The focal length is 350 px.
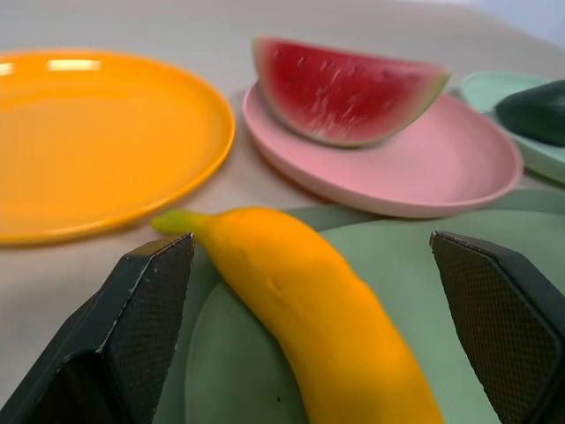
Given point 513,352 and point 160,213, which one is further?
point 160,213

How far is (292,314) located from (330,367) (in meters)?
0.022

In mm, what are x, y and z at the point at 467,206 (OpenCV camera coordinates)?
(109, -5, 202)

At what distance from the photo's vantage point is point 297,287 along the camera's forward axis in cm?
12.8

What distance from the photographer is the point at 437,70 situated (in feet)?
0.758

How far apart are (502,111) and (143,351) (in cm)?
35.4

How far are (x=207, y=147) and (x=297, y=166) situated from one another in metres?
0.069

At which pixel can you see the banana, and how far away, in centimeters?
(310,319), 12.1 centimeters

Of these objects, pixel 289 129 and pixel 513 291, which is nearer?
pixel 513 291

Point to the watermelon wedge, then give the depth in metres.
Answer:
(344, 88), 0.236 metres

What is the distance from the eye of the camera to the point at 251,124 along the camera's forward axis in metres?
0.228

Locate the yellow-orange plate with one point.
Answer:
[97,141]

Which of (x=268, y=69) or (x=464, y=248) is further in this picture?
(x=268, y=69)

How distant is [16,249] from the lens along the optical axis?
166 mm

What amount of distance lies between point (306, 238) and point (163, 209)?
90 mm

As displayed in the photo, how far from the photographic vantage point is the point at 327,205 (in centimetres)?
21.7

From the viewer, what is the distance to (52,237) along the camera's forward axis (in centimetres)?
16.4

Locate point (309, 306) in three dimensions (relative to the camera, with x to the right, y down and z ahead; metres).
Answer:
(0.010, 0.033, 0.123)

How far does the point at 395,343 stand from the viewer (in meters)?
0.118

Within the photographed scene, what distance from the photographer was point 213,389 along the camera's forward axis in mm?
128
